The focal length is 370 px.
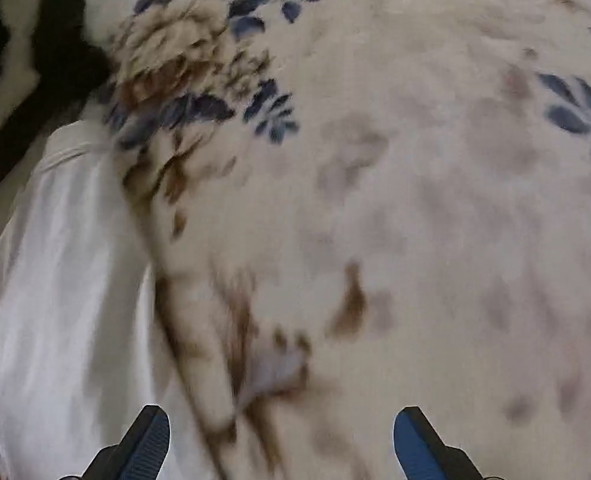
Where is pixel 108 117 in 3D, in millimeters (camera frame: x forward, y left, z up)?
(229, 131, 94)

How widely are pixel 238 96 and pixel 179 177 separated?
0.06 m

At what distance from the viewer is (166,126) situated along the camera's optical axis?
21.2cm

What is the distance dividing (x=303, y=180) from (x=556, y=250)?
0.441 feet

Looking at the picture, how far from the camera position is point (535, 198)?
16.2 cm

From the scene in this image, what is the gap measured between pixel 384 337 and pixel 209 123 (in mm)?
151

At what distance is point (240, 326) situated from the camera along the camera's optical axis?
17.4cm

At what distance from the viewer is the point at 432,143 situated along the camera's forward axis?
18.2 cm

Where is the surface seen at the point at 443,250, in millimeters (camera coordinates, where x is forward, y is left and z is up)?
(162, -69, -3)

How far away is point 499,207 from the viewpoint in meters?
0.16

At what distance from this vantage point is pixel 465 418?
0.14 meters

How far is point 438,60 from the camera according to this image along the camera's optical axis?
192mm

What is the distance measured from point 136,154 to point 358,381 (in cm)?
18.6

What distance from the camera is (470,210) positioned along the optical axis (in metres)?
0.17

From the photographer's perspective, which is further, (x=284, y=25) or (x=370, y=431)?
(x=284, y=25)

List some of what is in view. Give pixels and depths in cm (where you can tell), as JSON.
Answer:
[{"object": "blanket", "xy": [463, 207], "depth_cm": 16.8}, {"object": "white garment", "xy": [55, 297]}]

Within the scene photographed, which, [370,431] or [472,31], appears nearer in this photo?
[370,431]
